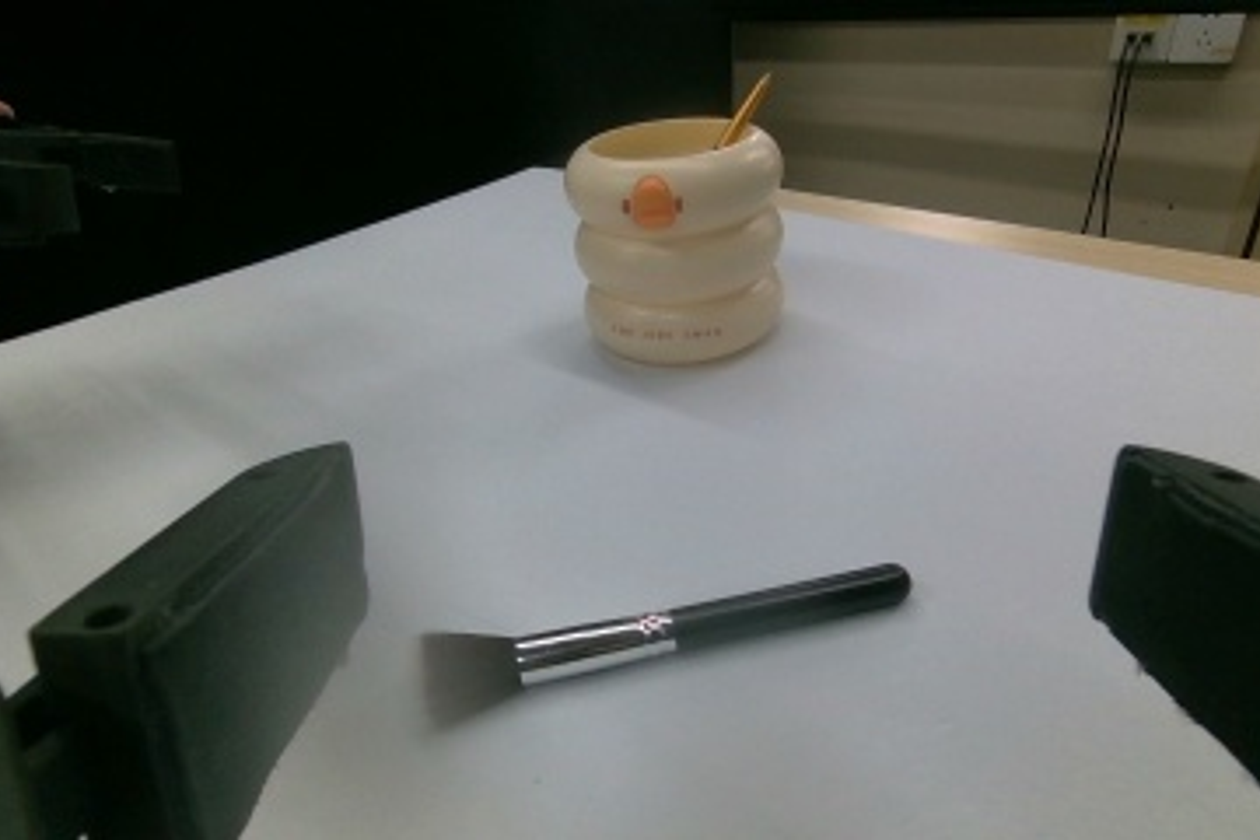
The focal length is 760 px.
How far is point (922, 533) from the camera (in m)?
0.257
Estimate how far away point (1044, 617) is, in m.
0.221
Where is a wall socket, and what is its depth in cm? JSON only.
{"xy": [1191, 40], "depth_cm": 117.2}
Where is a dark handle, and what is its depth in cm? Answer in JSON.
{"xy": [810, 603], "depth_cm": 22.6}
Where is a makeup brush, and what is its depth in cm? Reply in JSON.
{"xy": [481, 666], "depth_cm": 22.1}
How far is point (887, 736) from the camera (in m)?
0.195
